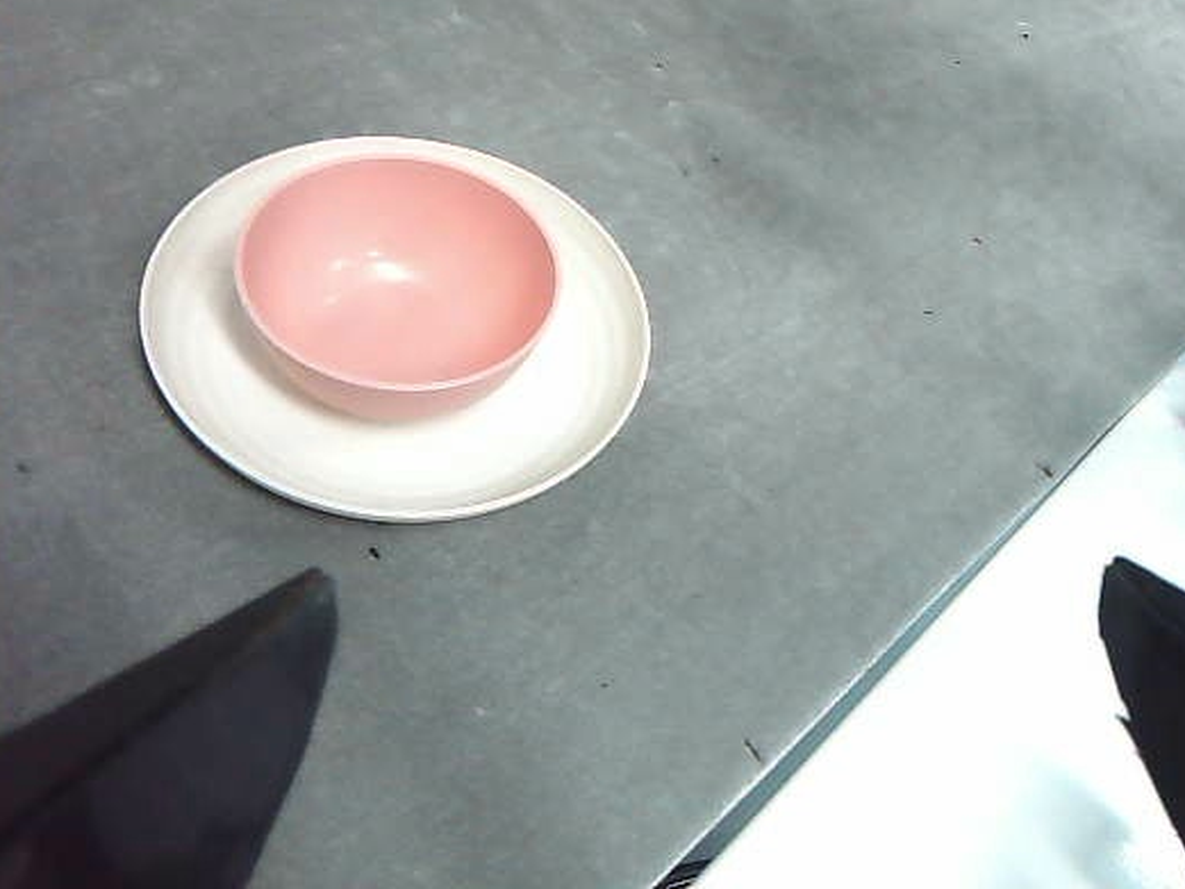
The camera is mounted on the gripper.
In image terms, the vertical direction the bowl at 394,276 must move to reach the plate at 481,458 is down.
Answer: to be horizontally centred in the photo, the bowl at 394,276 moves right.
